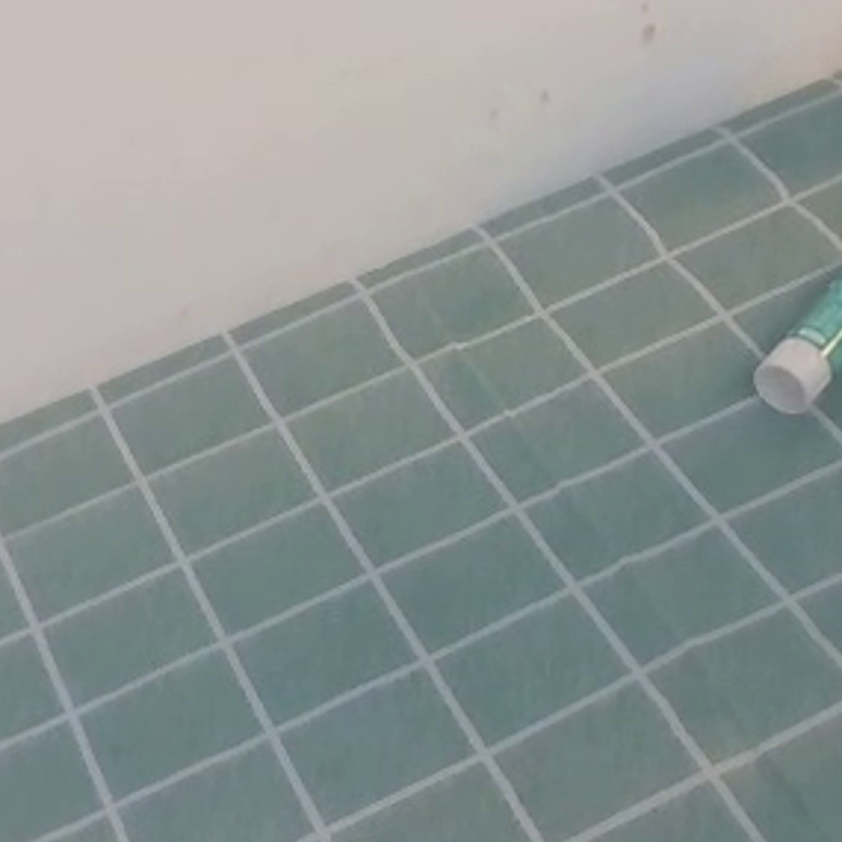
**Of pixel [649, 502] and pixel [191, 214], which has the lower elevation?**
Pixel [649, 502]

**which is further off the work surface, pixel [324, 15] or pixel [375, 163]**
Pixel [324, 15]

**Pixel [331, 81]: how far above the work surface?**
About 0.071 meters

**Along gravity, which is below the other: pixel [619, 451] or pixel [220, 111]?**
Pixel [619, 451]

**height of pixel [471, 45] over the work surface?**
About 0.064 meters

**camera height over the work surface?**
About 0.376 meters

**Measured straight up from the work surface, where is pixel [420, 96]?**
About 0.054 meters

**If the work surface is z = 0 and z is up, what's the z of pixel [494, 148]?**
About 0.025 meters

